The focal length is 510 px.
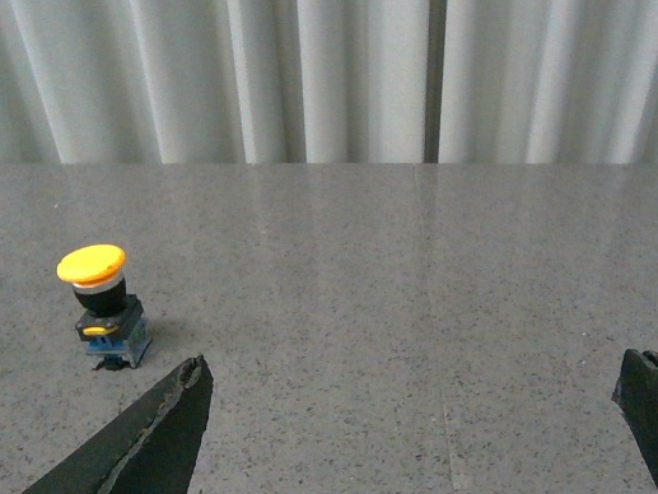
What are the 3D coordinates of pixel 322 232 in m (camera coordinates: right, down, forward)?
(-0.006, -0.014, 0.506)

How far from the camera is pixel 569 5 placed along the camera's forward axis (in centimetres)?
58.1

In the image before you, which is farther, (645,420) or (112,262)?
(112,262)

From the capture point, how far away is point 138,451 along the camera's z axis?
74 millimetres

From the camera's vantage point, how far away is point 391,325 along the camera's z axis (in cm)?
37.3

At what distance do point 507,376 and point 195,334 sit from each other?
220mm

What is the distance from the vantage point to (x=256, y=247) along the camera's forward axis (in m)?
0.485

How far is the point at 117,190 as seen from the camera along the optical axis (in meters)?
0.620

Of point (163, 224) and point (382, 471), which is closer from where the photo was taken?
point (382, 471)

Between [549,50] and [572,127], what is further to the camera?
[572,127]

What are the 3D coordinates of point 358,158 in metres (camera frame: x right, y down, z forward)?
(0.042, -0.126, 0.722)

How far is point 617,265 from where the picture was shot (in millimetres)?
436

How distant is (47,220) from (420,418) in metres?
0.454

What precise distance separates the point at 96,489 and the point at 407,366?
285mm

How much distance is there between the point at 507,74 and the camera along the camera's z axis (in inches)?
25.50

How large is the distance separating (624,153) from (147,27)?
636mm

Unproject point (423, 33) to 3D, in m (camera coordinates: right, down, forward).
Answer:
(0.114, -0.258, 0.609)

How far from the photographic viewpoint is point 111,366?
34.3 centimetres

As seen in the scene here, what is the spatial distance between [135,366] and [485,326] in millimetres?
246

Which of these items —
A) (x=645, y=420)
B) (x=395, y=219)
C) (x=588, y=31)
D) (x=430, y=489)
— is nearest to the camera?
(x=645, y=420)

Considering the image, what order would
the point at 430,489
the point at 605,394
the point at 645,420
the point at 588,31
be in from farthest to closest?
the point at 588,31
the point at 605,394
the point at 430,489
the point at 645,420

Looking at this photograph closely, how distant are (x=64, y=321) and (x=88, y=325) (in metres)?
0.088

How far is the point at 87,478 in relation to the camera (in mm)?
68
